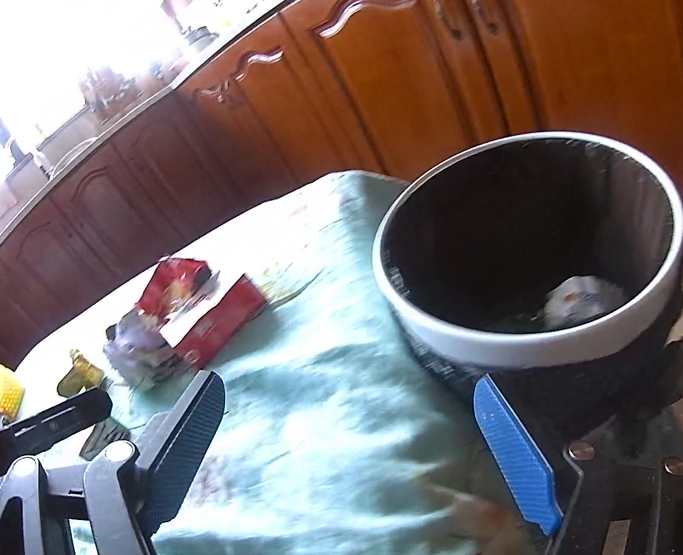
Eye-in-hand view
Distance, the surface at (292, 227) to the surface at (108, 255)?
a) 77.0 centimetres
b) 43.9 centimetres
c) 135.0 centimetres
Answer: c
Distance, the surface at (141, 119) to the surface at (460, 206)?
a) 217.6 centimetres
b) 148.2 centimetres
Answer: b
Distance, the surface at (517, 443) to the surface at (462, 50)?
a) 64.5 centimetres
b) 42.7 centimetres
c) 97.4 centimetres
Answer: a
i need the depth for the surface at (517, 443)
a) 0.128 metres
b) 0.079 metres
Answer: b
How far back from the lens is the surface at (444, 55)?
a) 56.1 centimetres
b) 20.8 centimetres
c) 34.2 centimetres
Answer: a
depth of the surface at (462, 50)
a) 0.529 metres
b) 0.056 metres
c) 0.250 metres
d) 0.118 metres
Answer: a
